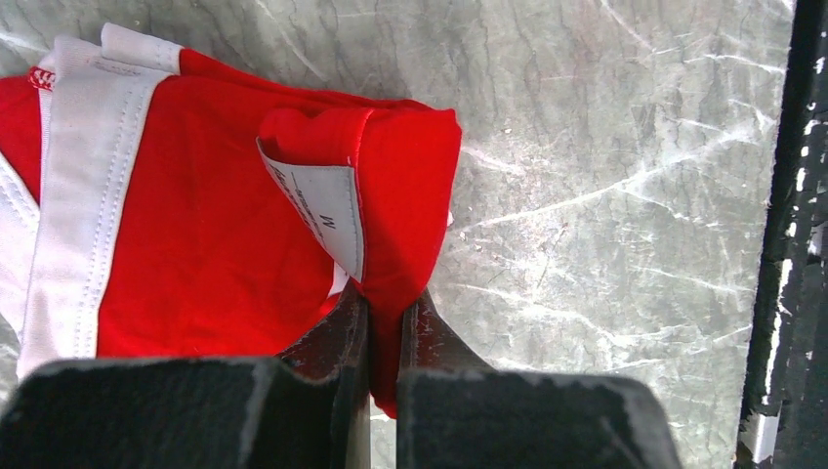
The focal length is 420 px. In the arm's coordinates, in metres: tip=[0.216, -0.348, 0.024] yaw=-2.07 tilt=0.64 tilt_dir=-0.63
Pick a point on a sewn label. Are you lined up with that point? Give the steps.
Sewn label: pixel (317, 188)
Going straight down, the gripper lands at: (393, 272)
Offset right in the picture ≈ -0.021 m
Offset up in the picture ≈ 0.040 m
Picture right, in the arm's axes = (cos(yaw), sin(yaw)) = (cos(-2.07), sin(-2.07)) = (-0.479, -0.878)
Picture up, in the arm's axes = (-sin(yaw), cos(yaw)) = (0.878, -0.479)
Move = offset right × picture right + offset up × picture up = -0.021 × (-0.479, -0.878) + 0.040 × (0.878, -0.479) = (0.045, -0.001) m
New position = tip + move = (0.216, -0.348) + (0.045, -0.001) = (0.261, -0.349) m
Length of the move = √(0.045² + (-0.001)²) = 0.045 m
Lined up (within 0.02 m)? 0.045 ≥ 0.02, so no
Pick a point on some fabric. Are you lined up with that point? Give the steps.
Fabric: pixel (190, 244)
Going straight down, the gripper lands at: (393, 272)
Offset right in the picture ≈ -0.066 m
Offset up in the picture ≈ 0.017 m
Picture right, in the arm's axes = (cos(yaw), sin(yaw)) = (cos(-2.07), sin(-2.07)) = (-0.479, -0.878)
Picture up, in the arm's axes = (-sin(yaw), cos(yaw)) = (0.878, -0.479)
Move = offset right × picture right + offset up × picture up = -0.066 × (-0.479, -0.878) + 0.017 × (0.878, -0.479) = (0.047, 0.050) m
New position = tip + move = (0.216, -0.348) + (0.047, 0.050) = (0.263, -0.298) m
Length of the move = √(0.047² + 0.050²) = 0.069 m
Lined up (within 0.02 m)? 0.069 ≥ 0.02, so no
